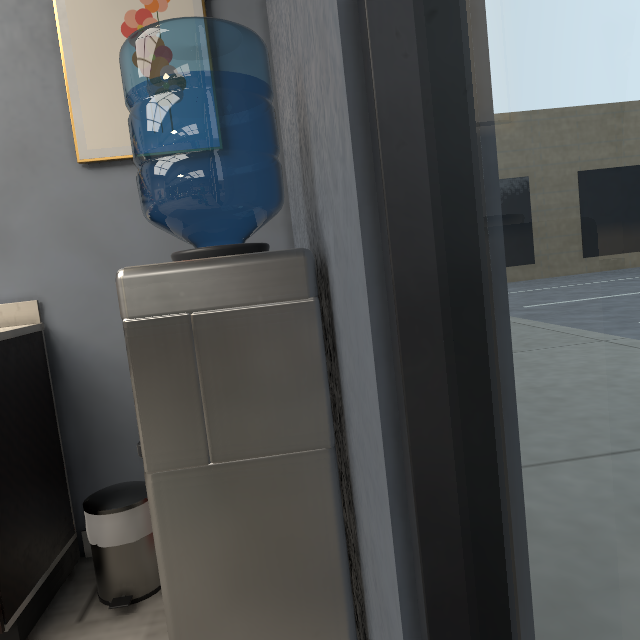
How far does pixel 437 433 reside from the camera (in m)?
0.544

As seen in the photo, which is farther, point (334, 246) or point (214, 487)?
point (214, 487)

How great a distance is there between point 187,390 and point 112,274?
3.763ft

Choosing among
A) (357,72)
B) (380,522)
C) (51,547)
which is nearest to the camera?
(357,72)

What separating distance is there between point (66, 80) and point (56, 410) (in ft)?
3.680

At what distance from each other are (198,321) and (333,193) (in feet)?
1.052

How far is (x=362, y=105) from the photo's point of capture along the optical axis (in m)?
0.543

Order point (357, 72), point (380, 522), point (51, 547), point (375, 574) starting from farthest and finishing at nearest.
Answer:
point (51, 547) > point (375, 574) > point (380, 522) > point (357, 72)

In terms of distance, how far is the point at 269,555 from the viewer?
3.064ft

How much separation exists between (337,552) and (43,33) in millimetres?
1865

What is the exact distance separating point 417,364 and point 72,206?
1.681m

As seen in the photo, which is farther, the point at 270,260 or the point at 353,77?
the point at 270,260

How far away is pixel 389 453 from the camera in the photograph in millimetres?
578

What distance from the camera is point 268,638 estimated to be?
0.947m

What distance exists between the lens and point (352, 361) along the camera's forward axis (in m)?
0.740

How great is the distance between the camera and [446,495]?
1.806 ft

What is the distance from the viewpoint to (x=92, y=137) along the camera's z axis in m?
1.818

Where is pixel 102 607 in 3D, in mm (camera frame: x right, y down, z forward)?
(-657, 868, 1638)

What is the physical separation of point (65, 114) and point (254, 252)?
4.155ft

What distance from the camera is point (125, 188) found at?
1.868 m

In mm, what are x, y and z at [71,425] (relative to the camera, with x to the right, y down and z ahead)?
(-881, 374, 1922)

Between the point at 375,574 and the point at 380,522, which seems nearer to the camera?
the point at 380,522

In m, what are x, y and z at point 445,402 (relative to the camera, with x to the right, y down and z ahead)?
(0.125, 0.082, 0.542)
